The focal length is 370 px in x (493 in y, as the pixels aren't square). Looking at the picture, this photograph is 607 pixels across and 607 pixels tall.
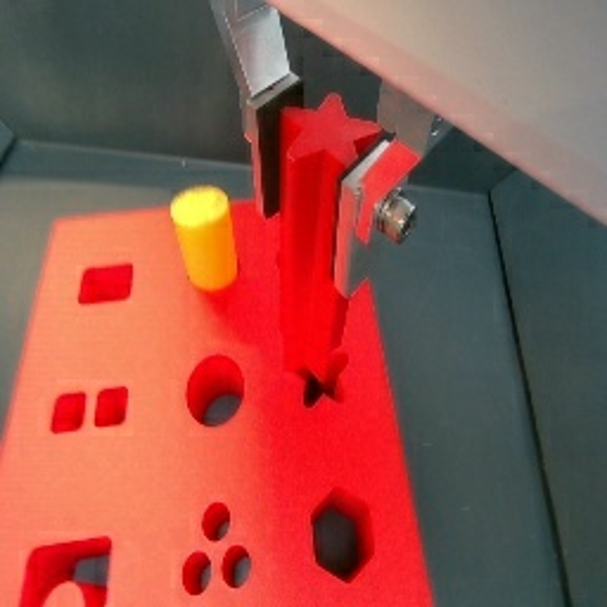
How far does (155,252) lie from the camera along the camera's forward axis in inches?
10.60

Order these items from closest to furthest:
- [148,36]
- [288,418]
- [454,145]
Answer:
1. [288,418]
2. [148,36]
3. [454,145]

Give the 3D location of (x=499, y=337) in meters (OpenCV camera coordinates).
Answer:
(0.169, 0.022, 0.307)

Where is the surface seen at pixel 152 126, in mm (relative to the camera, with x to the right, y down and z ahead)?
(-142, -131, 364)

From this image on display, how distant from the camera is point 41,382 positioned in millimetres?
226

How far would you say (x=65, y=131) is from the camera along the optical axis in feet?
1.23

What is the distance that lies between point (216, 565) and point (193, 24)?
12.09 inches

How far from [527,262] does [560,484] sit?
13.9 centimetres

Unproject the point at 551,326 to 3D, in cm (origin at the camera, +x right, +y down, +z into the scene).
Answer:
(19.8, 1.3, 28.5)

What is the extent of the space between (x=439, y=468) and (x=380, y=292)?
11.6 cm

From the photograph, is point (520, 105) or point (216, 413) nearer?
point (520, 105)

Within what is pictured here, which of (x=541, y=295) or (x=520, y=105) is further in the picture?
(x=541, y=295)

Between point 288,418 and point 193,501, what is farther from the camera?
point 288,418

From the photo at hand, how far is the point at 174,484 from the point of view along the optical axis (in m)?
0.20

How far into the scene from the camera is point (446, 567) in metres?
0.24

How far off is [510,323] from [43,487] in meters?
0.35

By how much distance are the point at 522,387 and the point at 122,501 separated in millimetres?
289

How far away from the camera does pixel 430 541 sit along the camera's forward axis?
243 millimetres

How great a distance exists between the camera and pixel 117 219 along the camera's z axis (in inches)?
11.05

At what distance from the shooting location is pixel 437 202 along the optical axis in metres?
0.37

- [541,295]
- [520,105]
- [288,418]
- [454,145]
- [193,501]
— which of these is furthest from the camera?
[454,145]

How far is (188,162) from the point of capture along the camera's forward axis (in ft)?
1.24

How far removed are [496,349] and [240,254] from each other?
0.705ft
